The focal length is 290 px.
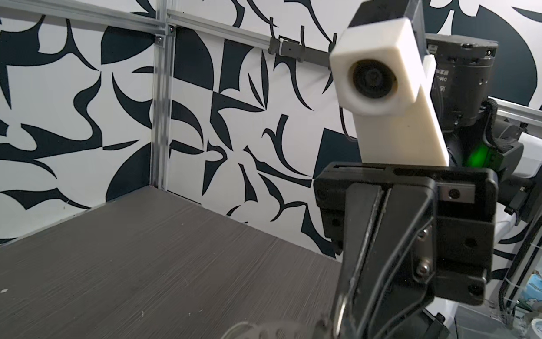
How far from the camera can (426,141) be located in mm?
139

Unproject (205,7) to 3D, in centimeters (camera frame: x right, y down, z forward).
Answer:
(-15.7, -38.8, 80.1)

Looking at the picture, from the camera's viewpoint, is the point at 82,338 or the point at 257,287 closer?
the point at 82,338

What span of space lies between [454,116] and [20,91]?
2.438ft

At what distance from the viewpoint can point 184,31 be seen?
0.846m

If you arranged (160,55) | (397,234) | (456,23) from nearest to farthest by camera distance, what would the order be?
(397,234) < (456,23) < (160,55)

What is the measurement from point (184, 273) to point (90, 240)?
0.709 feet

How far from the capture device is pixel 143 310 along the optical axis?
0.551 metres

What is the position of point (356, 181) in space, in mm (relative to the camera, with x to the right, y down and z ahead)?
(49, 6, 157)

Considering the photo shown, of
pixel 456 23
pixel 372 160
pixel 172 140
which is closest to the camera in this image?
pixel 372 160

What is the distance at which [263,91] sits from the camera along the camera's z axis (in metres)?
0.786

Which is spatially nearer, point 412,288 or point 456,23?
point 412,288

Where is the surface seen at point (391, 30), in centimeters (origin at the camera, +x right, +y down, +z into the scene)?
(4.8, -5.1, 10.8)

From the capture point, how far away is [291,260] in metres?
0.711

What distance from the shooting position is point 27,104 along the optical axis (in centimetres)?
66.0

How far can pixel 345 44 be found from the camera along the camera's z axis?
0.117 metres

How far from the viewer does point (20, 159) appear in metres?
0.679

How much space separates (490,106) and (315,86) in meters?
0.538

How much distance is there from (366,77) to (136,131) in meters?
0.869

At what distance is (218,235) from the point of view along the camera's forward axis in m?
0.767

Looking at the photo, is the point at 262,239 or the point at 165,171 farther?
the point at 165,171

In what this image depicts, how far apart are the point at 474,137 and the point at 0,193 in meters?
0.805

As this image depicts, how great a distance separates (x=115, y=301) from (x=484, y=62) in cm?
62.5
